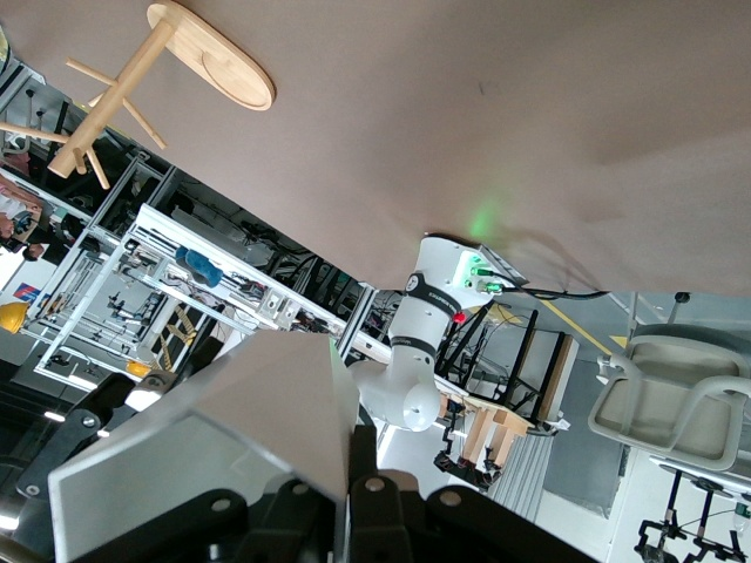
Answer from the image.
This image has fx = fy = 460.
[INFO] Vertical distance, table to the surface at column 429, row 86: 0 centimetres
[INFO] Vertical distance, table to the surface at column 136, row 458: 44 centimetres
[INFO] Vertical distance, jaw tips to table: 41 centimetres
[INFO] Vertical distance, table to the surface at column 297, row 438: 41 centimetres
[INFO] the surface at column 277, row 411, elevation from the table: 41 centimetres
